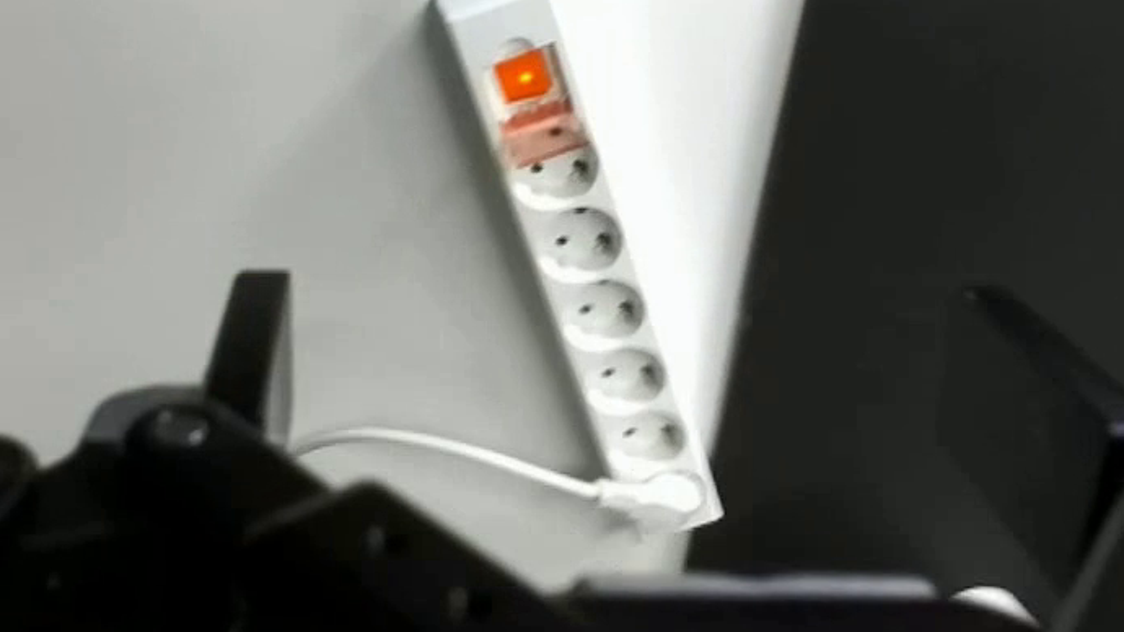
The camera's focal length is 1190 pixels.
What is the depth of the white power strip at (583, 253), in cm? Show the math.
True size ~ 4.5 cm
Endpoints: (534, 272), (624, 238)
Size in pixels = sqrt((624 - 534)**2 + (272 - 238)**2) = 96 px
Depth = focal length * true size / size in pixels = 1190 * 4.5 / 96 = 55.8 cm
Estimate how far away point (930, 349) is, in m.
0.652
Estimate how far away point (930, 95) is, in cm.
57.8
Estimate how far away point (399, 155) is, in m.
0.571
